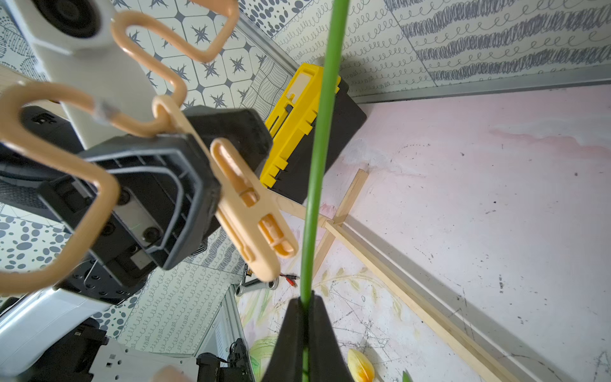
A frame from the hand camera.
Taking depth into account, point (141, 202) and point (240, 200) are 5.7 cm apart.
The 3D distance between point (437, 109) and point (216, 335) comes to 87.9 cm.
The depth of point (216, 335) is 72.5 cm.
From the lens, point (390, 56) is about 44.7 cm away.
The distance between the lens and point (141, 202) is 10.2 cm.
